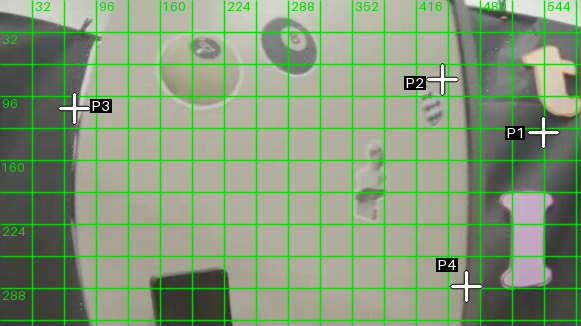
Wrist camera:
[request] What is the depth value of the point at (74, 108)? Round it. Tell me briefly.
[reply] Maybe 126 centimeters.
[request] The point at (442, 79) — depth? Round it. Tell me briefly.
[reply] 36 centimeters or so.
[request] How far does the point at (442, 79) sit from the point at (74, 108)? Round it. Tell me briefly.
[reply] About 139 centimeters, straight-line.
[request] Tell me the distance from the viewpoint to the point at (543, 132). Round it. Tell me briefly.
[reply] Looks like 86 centimeters.
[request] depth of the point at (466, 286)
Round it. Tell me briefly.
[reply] Looks like 35 centimeters.
